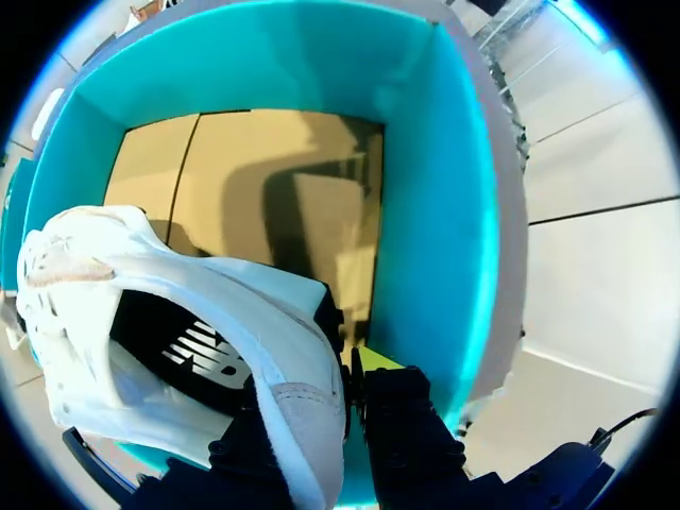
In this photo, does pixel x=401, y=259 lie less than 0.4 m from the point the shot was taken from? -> yes
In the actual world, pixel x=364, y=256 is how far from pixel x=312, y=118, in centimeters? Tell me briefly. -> The segment joining pixel x=364, y=256 and pixel x=312, y=118 has a length of 15.3 cm.
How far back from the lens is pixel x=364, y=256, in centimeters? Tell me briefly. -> The camera sees pixel x=364, y=256 at a depth of 20.3 cm.
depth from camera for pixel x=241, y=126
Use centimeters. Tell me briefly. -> Pixel x=241, y=126 appears at a camera distance of 19.2 cm.
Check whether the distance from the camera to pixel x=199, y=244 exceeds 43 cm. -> no
